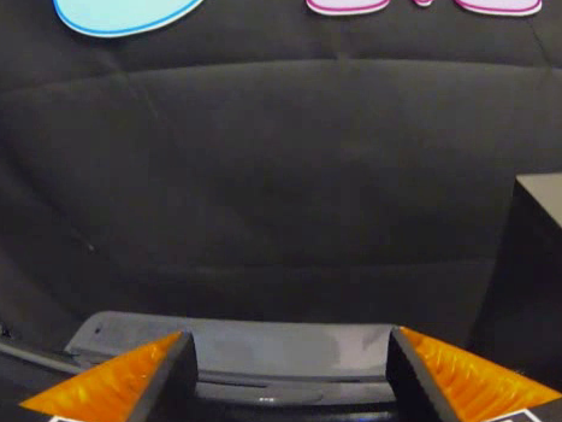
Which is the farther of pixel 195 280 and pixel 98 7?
pixel 195 280

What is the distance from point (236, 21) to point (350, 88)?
0.462 ft

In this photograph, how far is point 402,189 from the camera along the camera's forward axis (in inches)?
16.67

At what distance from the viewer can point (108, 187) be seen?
454 mm

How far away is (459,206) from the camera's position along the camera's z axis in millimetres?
427

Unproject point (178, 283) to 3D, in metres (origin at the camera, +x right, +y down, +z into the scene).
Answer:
(-0.138, 0.115, 0.516)

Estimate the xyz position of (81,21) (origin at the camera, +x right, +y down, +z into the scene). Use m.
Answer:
(-0.230, -0.238, 0.355)

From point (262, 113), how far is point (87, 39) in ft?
0.754

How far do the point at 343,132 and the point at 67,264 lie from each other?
443 millimetres

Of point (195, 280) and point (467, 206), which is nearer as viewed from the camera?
point (467, 206)

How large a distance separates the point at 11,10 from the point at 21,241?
1.258 feet

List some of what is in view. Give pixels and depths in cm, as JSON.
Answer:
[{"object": "black cloth wall", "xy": [259, 182], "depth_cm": 43.4}]

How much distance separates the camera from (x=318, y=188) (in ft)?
1.416

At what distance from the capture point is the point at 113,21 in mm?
354

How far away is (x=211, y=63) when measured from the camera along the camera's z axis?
1.225ft

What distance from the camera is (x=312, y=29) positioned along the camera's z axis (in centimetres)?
34.8

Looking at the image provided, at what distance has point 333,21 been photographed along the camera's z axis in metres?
0.342
